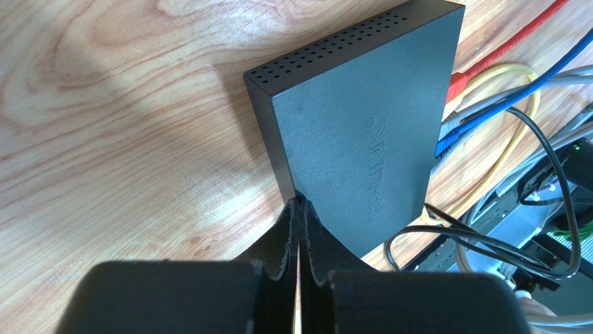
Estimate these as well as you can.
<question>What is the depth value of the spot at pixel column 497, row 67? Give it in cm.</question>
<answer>22.4 cm</answer>
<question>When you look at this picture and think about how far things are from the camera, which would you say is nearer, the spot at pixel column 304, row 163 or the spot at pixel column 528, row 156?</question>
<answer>the spot at pixel column 304, row 163</answer>
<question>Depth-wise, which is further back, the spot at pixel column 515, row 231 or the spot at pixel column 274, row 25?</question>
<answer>the spot at pixel column 515, row 231</answer>
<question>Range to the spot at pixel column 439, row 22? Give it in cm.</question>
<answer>12.9 cm</answer>
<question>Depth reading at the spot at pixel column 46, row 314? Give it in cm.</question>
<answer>13.5 cm</answer>
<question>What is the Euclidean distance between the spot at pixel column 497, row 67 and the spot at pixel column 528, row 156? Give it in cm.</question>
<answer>25.2 cm</answer>
